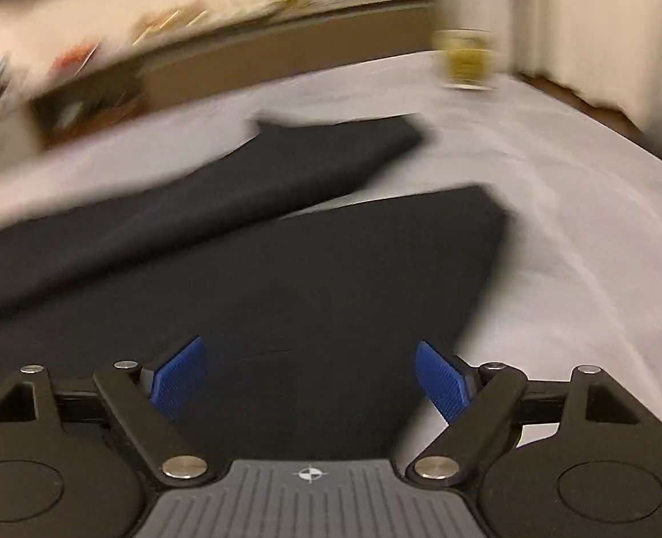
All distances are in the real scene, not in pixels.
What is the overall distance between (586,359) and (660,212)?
155mm

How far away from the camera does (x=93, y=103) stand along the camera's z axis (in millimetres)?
1533

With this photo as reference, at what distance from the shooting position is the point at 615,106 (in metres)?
1.393

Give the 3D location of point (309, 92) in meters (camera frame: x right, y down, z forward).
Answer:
(-0.024, -0.207, 0.476)

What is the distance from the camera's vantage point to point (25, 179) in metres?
0.441

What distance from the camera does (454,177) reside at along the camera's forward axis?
306 millimetres

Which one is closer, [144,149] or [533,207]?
[533,207]

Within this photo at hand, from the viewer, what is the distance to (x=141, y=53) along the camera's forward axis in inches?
52.80

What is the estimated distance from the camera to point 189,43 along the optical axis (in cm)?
138.4

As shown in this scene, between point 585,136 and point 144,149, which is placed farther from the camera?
point 144,149

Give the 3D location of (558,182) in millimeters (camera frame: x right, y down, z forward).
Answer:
(170, -62, 283)

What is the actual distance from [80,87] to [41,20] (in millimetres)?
402

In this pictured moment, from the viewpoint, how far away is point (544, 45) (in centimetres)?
161.3

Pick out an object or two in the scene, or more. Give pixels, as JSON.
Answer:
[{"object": "trousers", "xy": [259, 271]}]

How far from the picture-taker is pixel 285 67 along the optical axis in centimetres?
149.7

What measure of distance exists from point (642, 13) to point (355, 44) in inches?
45.69

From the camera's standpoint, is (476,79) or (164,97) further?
(164,97)

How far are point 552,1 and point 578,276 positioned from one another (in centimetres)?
182.7
